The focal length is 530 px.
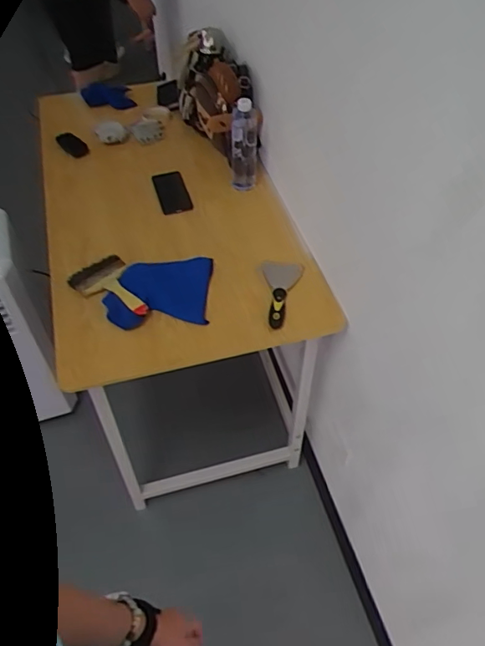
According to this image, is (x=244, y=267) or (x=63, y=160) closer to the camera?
(x=244, y=267)

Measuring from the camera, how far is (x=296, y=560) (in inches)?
54.65

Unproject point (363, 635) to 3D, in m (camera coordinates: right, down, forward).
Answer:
(0.300, 0.777, 1.312)

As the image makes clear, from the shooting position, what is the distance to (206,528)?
148.1 cm

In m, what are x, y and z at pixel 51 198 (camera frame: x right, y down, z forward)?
(-0.511, -0.333, 1.423)

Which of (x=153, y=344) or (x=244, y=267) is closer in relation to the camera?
(x=153, y=344)

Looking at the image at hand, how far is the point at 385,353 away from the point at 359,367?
0.100 m

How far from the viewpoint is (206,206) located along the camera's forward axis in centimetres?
135.7

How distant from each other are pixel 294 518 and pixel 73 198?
1054 mm

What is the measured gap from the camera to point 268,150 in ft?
4.436

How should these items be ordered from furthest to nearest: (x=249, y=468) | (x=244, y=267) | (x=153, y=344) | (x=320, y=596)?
(x=249, y=468) > (x=320, y=596) > (x=244, y=267) > (x=153, y=344)

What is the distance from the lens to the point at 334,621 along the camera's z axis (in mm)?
1334

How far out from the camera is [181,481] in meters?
1.555

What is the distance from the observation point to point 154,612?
2.029 feet

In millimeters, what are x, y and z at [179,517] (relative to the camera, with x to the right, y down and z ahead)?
(-182, 563, 1527)

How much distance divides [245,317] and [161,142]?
0.668m

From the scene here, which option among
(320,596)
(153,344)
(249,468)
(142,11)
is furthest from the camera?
(142,11)

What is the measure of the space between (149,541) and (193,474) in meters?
0.218

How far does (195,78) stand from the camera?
140.7cm

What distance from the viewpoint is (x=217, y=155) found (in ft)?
4.648

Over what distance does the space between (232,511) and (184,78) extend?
3.960 feet

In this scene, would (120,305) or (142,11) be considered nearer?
(120,305)

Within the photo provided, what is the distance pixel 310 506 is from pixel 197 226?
82.3cm
